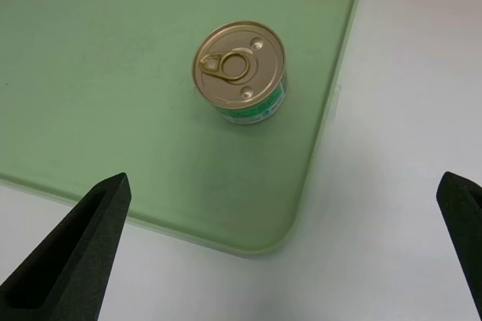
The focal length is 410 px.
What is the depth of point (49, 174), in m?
0.34
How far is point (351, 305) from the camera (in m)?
0.27
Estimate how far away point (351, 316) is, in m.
0.27
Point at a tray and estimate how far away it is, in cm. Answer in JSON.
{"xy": [55, 103], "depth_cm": 35.1}
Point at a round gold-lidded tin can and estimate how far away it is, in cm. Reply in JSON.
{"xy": [240, 56], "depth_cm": 28.3}
